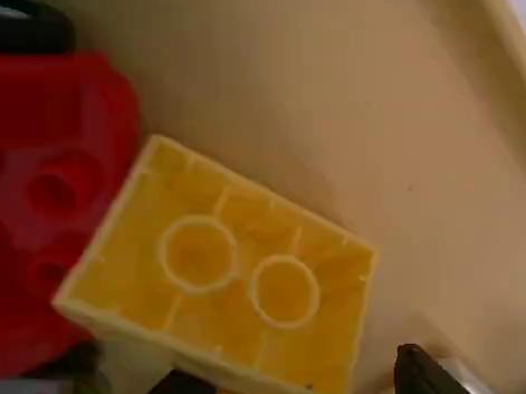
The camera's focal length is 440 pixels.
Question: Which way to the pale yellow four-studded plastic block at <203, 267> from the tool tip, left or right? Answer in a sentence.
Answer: To line up with the pale yellow four-studded plastic block at <203, 267>, the gripper must shift left.

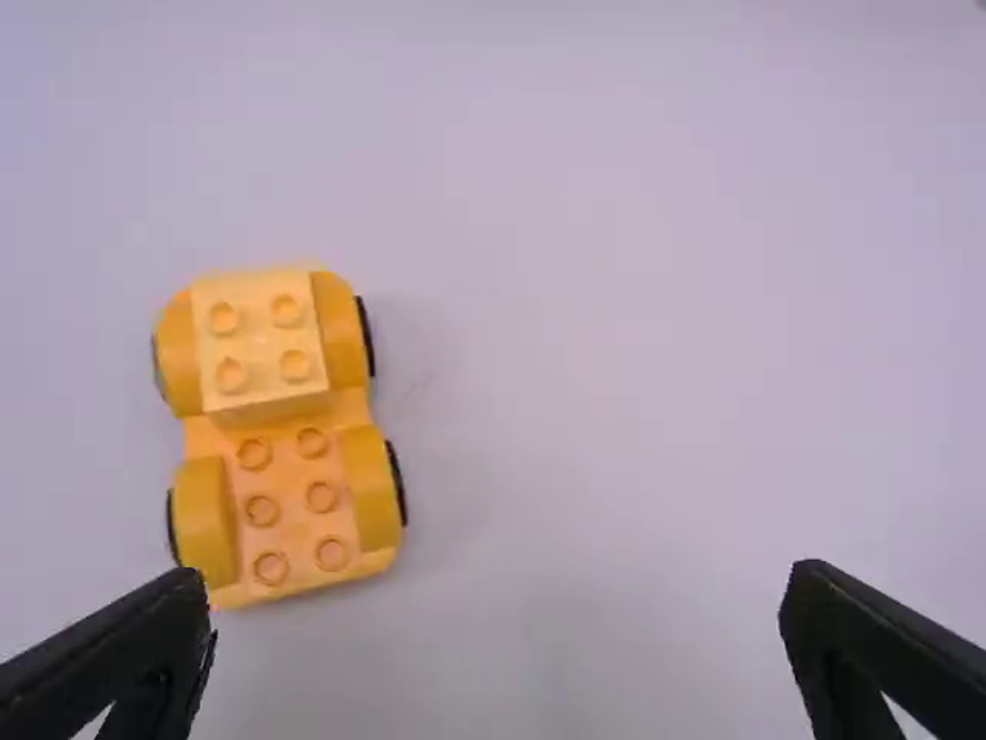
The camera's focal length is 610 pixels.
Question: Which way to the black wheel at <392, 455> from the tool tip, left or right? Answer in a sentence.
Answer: To line up with the black wheel at <392, 455>, the gripper must shift left.

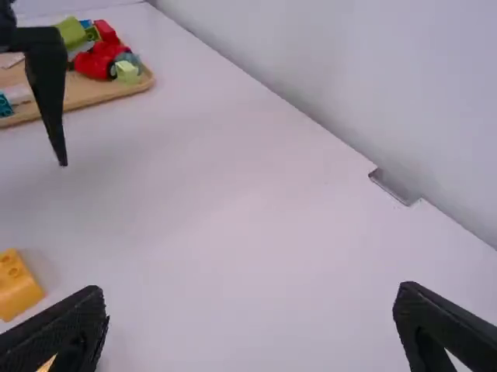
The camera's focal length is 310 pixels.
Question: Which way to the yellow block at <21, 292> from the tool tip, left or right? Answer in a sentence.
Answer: To line up with the yellow block at <21, 292>, the gripper must shift left.

